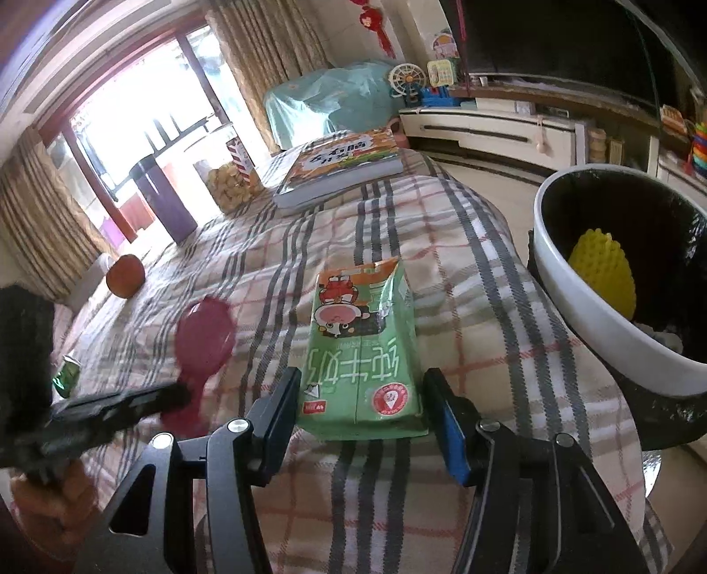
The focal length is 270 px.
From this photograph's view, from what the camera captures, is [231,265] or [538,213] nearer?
[538,213]

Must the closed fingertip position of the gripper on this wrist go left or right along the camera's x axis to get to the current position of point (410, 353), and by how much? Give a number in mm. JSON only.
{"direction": "right", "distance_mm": 20}

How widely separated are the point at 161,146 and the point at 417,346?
414.7 centimetres

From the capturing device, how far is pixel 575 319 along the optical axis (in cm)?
10.2

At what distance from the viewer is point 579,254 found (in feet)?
0.452

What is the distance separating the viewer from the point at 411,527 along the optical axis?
0.079 metres

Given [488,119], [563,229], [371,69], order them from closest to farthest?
[563,229] → [488,119] → [371,69]

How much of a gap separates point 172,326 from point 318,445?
21.6 centimetres

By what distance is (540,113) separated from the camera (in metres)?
0.834

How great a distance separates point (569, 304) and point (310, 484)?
0.151 metres

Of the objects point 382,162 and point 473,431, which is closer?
point 473,431

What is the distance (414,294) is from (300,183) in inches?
9.04

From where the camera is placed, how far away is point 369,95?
1.398 metres

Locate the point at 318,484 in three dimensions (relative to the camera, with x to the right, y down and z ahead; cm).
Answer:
(-1.8, 8.2, 10.3)

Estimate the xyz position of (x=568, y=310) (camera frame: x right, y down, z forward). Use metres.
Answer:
(0.104, 0.004, 0.107)

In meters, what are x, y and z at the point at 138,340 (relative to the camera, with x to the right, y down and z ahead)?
(-0.269, 0.045, 0.248)

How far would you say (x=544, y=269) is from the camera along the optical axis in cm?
12.5

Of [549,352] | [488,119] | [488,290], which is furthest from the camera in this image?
[488,119]

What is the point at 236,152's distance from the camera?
14.52 inches

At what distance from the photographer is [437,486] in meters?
0.087

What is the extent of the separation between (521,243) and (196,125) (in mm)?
3974

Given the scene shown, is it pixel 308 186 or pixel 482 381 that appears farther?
pixel 308 186

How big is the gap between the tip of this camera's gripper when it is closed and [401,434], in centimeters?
3.9

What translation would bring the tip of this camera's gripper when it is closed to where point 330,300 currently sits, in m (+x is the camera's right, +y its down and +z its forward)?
(-0.015, -0.038, 0.003)

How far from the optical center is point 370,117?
4.803 feet

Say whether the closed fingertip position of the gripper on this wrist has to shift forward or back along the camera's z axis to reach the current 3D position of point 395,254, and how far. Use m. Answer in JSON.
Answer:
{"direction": "forward", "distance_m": 0.048}

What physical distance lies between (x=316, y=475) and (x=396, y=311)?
8.4cm
